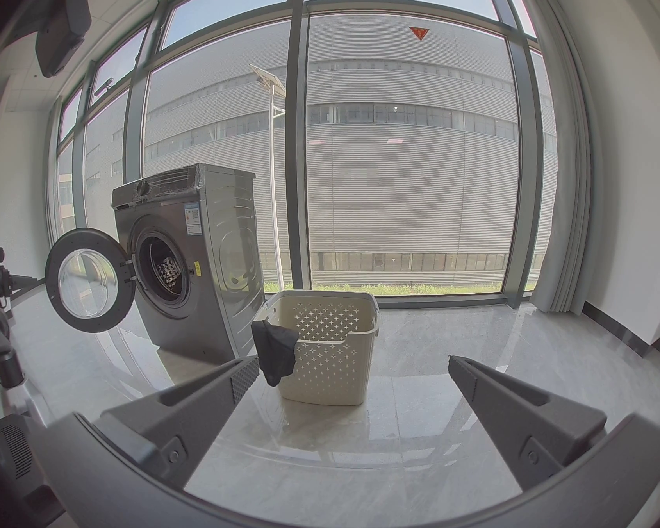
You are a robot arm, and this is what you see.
1. Find the depth of pixel 216,354. (in inches)
About 31.5 inches
2. Pixel 336,249 or pixel 285,326, which one's closer?
Pixel 285,326
3. Say which is more distant from the camera: pixel 466,154 or pixel 206,279.
Pixel 466,154
4. Pixel 374,147 and pixel 267,205: which of them is farther from the lens?
Pixel 267,205
5. what's the real distance pixel 267,205 to pixel 216,354
(in inches)
About 33.5 inches
6. How much distance lies between pixel 374,147 and pixel 285,326, point to point (inches)?
About 39.9 inches
